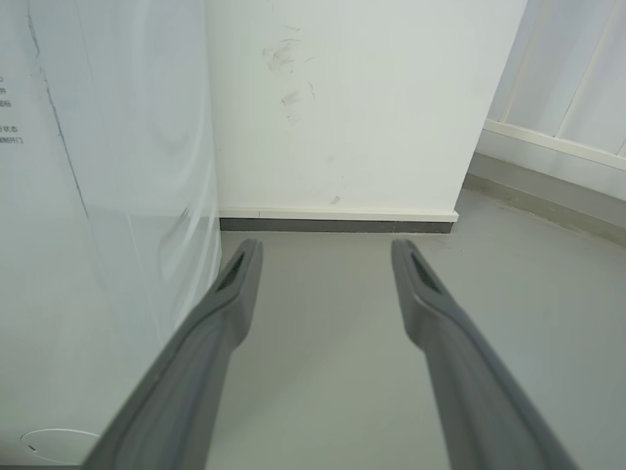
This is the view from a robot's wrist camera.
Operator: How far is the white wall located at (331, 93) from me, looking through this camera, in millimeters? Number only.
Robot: 786
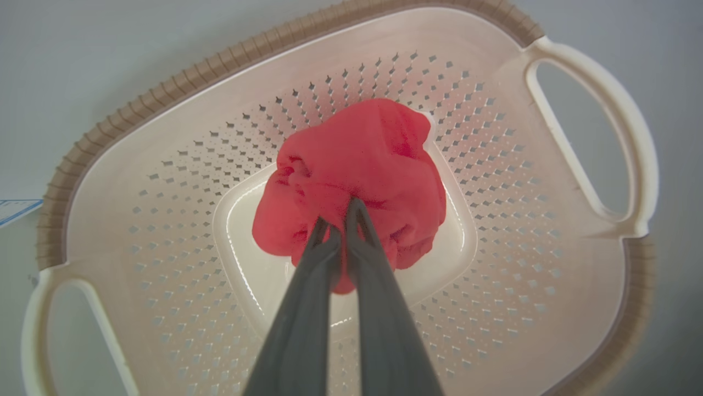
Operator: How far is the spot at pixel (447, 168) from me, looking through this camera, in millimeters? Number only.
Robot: 288
